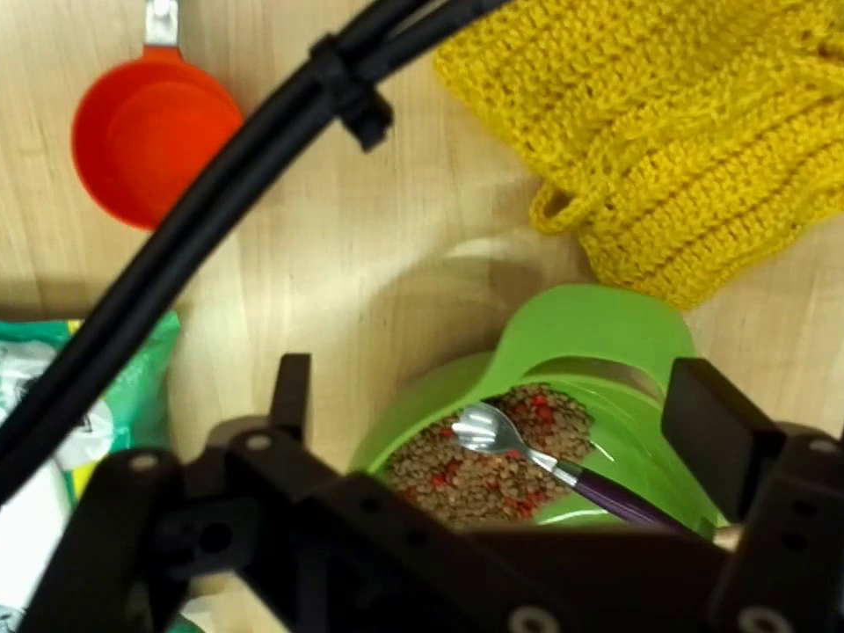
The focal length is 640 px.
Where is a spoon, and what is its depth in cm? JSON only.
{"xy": [602, 491], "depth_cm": 38.0}
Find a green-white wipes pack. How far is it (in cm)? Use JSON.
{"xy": [13, 528], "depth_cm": 33.4}
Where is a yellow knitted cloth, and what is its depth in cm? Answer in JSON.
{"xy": [691, 149], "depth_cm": 30.5}
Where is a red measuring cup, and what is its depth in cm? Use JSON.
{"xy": [149, 146], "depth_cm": 30.2}
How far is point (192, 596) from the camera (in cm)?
41.5
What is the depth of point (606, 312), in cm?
27.9
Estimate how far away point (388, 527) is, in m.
0.087
